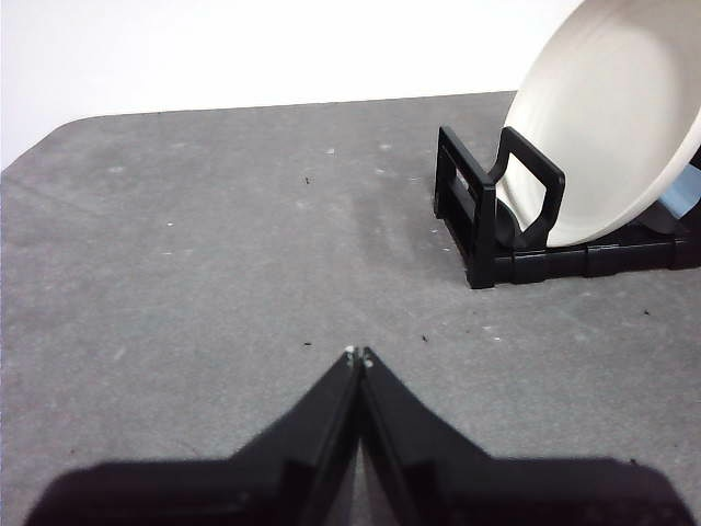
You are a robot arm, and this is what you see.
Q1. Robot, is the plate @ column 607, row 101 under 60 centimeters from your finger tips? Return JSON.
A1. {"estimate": true}

